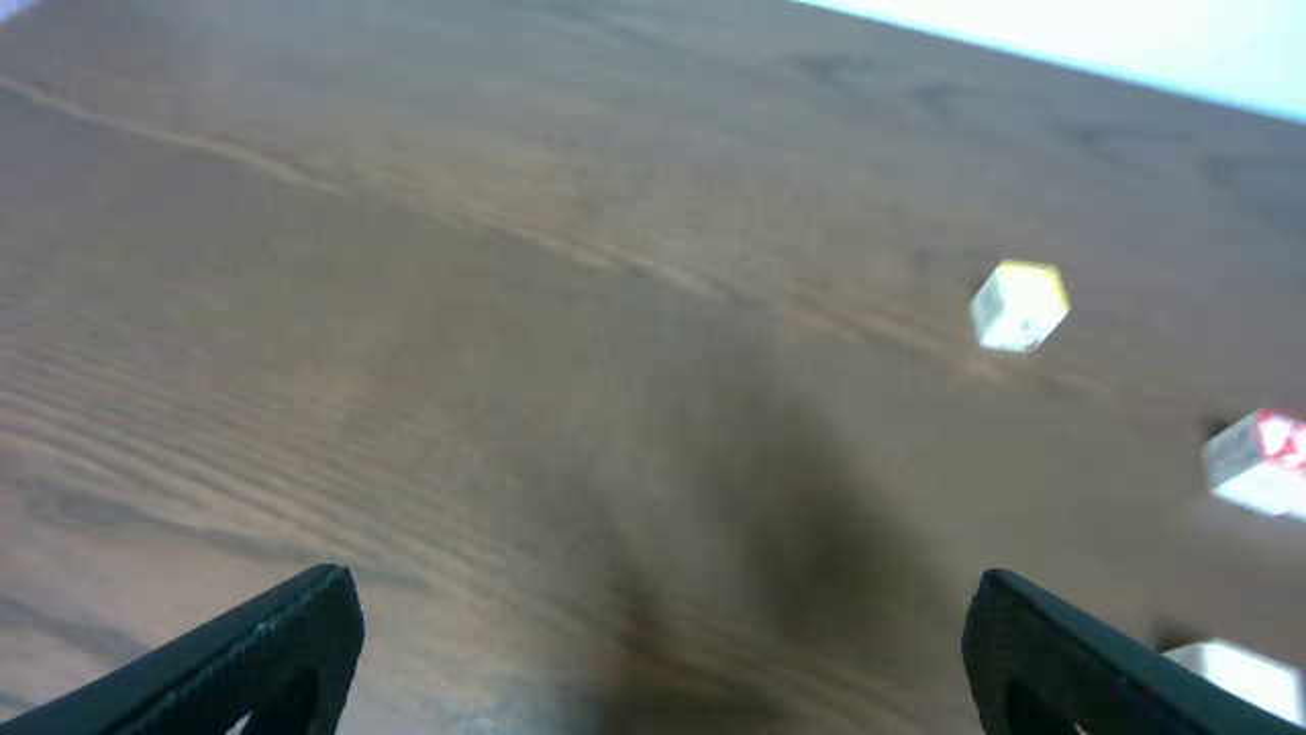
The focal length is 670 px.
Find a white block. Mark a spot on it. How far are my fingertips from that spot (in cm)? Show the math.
Where the fingertips would meet: at (651, 603), depth ~ 9.5 cm
White block: at (1023, 305), depth ~ 32.4 cm
Ahead = object depth - fingertip depth = 32.4 - 9.5 = 22.9 cm
Right of the fingertips ~ 18.0 cm
Down from the fingertips ~ -6.5 cm
Straight-line distance = sqrt(ahead**2 + right**2 + down**2) = sqrt(22.9**2 + 18.0**2 + (-6.5)**2) = 29.8 cm
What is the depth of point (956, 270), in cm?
37.5
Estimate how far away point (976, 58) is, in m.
0.519
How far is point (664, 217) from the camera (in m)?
0.378
